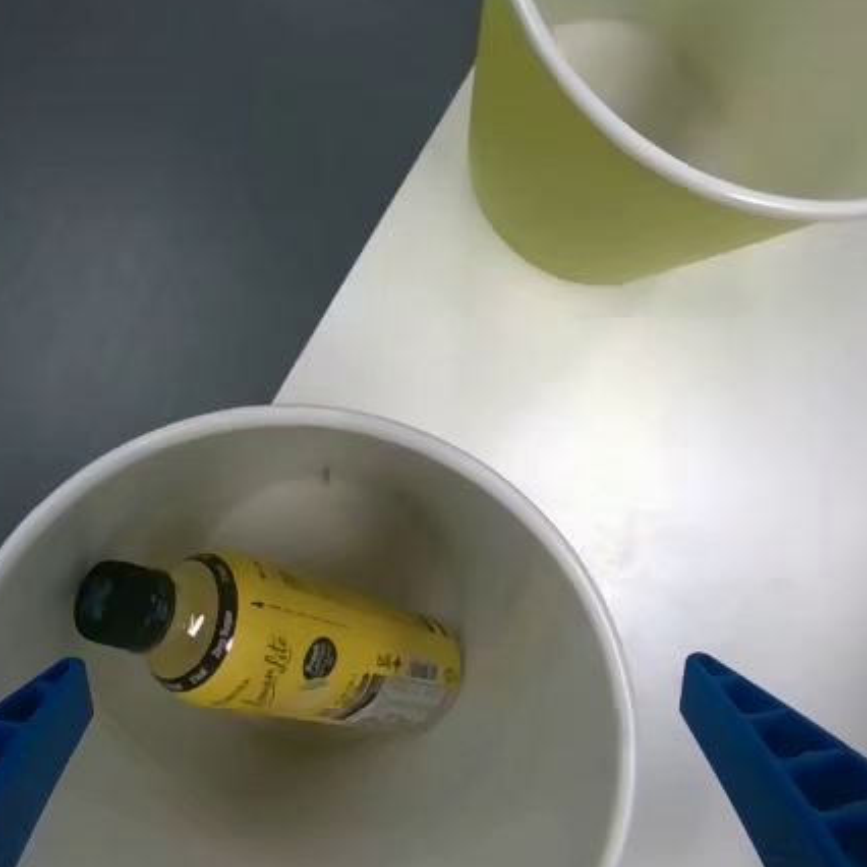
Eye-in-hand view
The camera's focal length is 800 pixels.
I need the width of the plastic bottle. 6.1 centimeters
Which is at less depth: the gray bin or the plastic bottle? the gray bin
